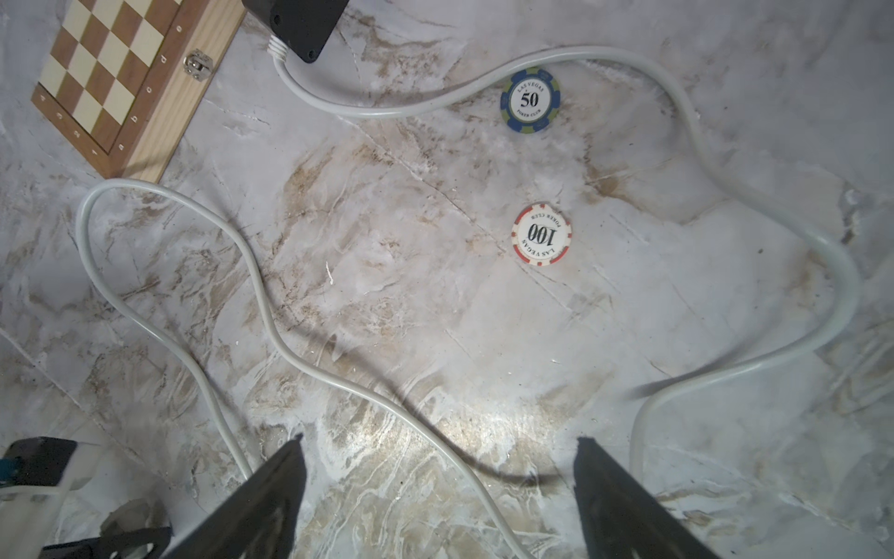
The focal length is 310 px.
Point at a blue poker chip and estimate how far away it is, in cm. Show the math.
Position in the image: (532, 96)
Edge pixels: (503, 90), (557, 111)
Apparent size = √((557 - 503)² + (111 - 90)²) = 58 px
Physical size ≈ 3.9 cm
Distance = focal length · physical size / apparent size = 310 · 3.9 / 58 = 20.8 cm
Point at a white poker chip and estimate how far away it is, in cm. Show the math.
Position in the image: (541, 229)
Edge pixels: (518, 217), (563, 255)
Apparent size = √((563 - 518)² + (255 - 217)²) = 59 px
Physical size ≈ 4.0 cm
Distance = focal length · physical size / apparent size = 310 · 4.0 / 59 = 21.0 cm
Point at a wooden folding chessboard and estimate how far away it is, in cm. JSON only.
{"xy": [116, 94], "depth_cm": 25.7}
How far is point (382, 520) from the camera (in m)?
0.260
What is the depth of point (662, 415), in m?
0.210
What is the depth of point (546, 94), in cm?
21.3
